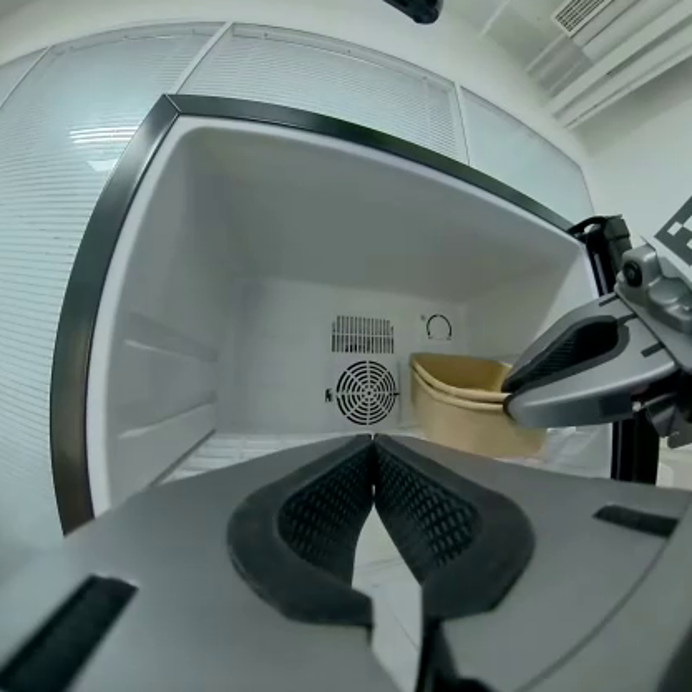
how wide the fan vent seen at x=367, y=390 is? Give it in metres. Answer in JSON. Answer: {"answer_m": 0.081}
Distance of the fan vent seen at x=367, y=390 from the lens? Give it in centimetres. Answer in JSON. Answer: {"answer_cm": 31.4}
